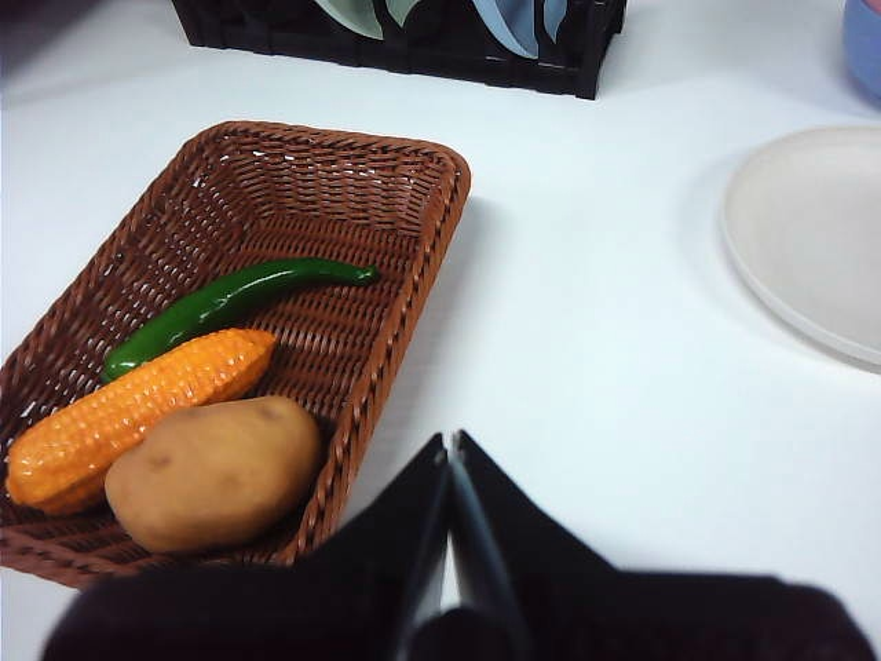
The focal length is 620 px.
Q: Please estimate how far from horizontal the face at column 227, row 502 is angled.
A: 40°
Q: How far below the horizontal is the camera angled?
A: 53°
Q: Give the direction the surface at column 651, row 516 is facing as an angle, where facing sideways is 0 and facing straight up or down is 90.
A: 90°
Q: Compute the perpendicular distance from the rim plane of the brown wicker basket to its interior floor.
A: 0.057m
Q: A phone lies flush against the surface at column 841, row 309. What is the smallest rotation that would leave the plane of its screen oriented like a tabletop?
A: 14°
